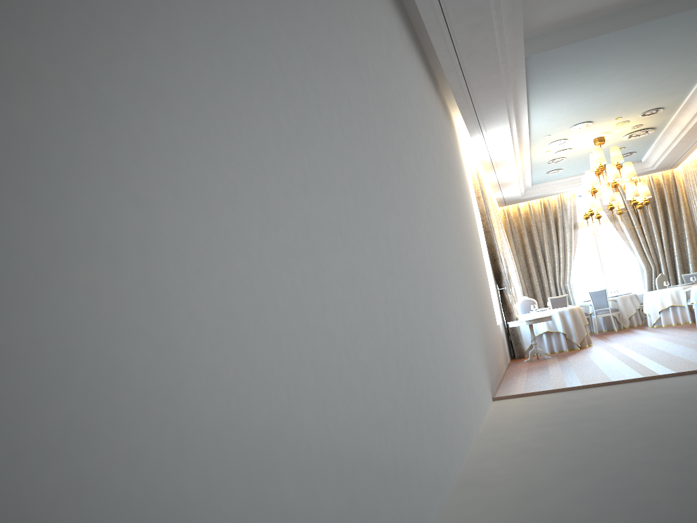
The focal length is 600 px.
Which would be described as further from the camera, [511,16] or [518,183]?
[518,183]

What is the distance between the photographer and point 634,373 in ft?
23.7

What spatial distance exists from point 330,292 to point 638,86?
9807 millimetres

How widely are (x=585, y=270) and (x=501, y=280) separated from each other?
42.8 feet

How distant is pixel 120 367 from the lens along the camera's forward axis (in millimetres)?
1110

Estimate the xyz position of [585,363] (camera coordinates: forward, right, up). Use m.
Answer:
(9.12, 3.58, -1.55)

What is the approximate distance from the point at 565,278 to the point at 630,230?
7.28 feet

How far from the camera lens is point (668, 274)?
1678cm

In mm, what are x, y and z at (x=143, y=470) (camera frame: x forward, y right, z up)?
(1113, -378, -386)

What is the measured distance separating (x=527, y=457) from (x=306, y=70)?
3.12m

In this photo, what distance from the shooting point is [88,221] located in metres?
1.11

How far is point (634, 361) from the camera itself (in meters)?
8.33

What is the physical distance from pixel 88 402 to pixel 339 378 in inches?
50.9

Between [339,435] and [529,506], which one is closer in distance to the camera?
[339,435]

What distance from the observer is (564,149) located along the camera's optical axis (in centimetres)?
1366

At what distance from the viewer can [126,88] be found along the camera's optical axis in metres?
1.31

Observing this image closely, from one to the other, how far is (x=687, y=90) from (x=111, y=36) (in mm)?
12000

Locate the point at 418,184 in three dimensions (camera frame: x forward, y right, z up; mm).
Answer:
(5112, 597, 654)

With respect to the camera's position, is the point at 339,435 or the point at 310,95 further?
the point at 310,95

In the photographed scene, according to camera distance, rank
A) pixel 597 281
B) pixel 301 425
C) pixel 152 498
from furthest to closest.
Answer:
pixel 597 281 → pixel 301 425 → pixel 152 498

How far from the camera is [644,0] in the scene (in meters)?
7.69

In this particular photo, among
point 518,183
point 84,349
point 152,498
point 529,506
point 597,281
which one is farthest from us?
point 597,281

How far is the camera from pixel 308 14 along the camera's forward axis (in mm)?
2851
